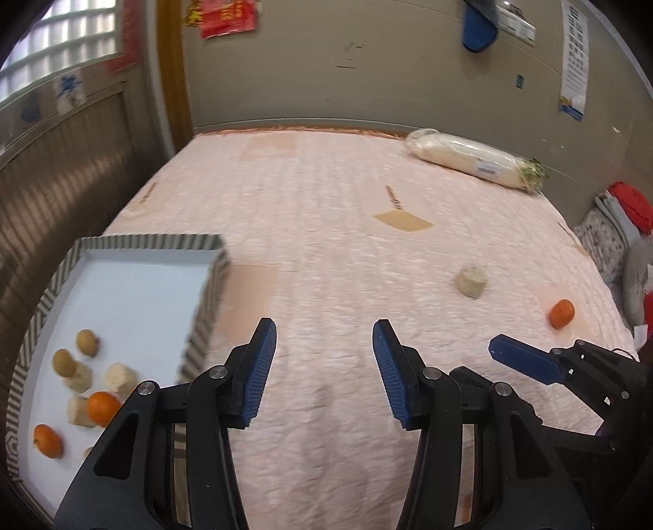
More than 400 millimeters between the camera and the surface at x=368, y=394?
No.
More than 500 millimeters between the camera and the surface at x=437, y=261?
No.
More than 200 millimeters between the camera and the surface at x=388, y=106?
Yes.
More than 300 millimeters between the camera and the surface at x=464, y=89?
Yes.
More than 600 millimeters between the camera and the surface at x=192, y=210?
No.
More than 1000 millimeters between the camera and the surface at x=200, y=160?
No.
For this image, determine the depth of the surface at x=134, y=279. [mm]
213 millimeters.
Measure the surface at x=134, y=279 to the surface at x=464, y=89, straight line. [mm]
875 millimeters.
